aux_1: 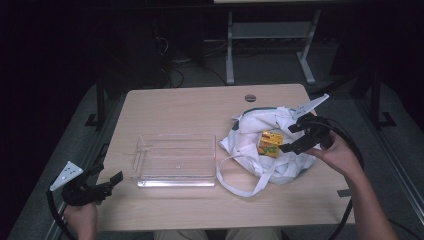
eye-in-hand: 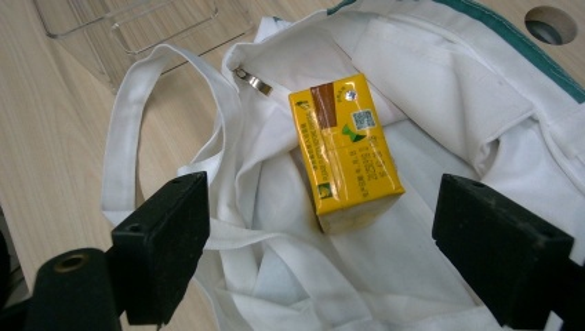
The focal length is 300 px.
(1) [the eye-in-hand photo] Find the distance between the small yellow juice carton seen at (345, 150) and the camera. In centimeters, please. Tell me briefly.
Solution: Somewhere near 13.9 centimetres.
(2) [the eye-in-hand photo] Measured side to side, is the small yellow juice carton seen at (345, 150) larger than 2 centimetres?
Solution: yep
